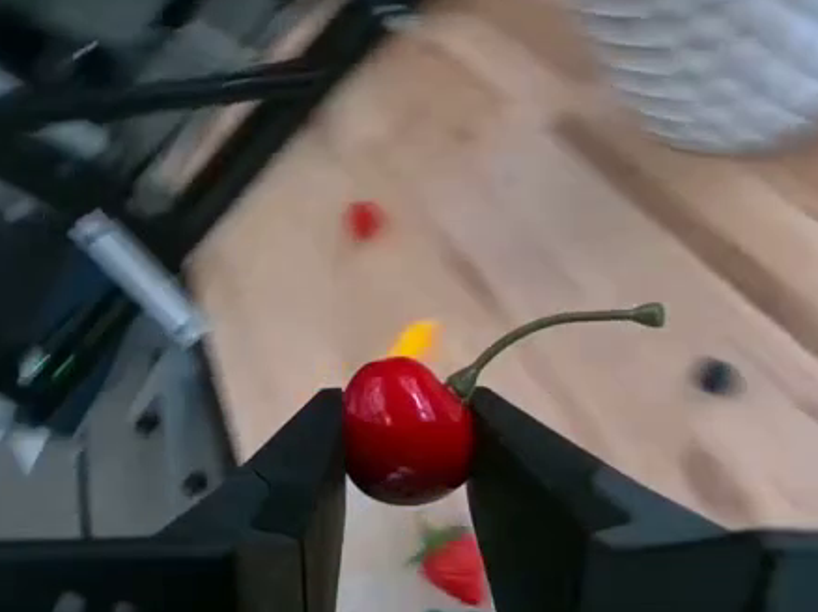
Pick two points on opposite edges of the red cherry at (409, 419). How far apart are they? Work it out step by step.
Actual span ~ 2.3 cm
Edge pixels: (409, 359), (409, 504)
Apparent span = 504 - 359 = 145 px
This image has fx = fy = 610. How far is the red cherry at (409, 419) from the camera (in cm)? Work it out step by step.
Distance from the camera = focal length * actual span / apparent span = 610 * 2.3 / 145 = 9.7 cm
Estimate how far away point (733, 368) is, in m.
0.268
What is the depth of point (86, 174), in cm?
55.9
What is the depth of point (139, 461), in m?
2.042
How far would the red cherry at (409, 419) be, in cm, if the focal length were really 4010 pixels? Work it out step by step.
Distance from the camera = focal length * actual span / apparent span = 4010 * 2.3 / 145 = 63.6 cm
